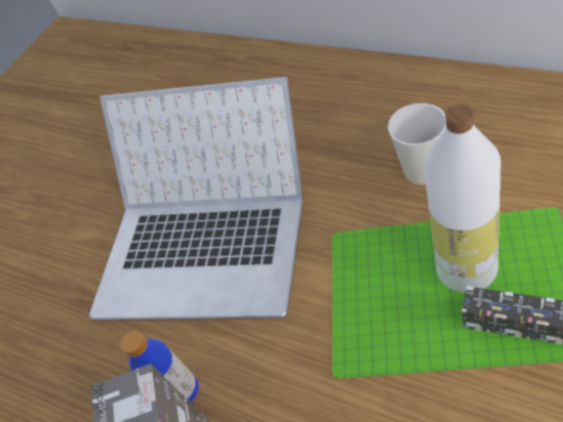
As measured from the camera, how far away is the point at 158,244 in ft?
3.52

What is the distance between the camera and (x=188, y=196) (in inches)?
43.49

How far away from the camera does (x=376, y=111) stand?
1.15 m

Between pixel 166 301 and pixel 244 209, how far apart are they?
0.20 metres

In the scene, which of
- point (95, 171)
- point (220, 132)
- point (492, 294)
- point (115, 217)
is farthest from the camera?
point (95, 171)

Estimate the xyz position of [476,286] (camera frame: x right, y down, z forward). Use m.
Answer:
(0.275, 0.106, 0.863)

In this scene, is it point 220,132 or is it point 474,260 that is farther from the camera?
point 220,132

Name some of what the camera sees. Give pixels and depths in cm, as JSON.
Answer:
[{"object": "box", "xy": [540, 319], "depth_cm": 77.4}, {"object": "bottle", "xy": [161, 360], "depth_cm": 80.8}, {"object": "cup", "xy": [415, 130], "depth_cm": 101.6}]

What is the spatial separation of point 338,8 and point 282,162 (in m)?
0.39

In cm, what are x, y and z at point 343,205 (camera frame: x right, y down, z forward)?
(10.3, -0.9, 103.7)

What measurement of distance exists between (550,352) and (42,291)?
82.0cm

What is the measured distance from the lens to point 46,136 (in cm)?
136.0

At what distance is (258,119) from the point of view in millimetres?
1027

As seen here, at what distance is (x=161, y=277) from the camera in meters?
1.03

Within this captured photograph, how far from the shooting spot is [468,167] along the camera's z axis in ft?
2.26

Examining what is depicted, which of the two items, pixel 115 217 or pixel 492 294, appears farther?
pixel 115 217

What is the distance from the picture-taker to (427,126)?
1005mm

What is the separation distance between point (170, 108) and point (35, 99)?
1.800ft
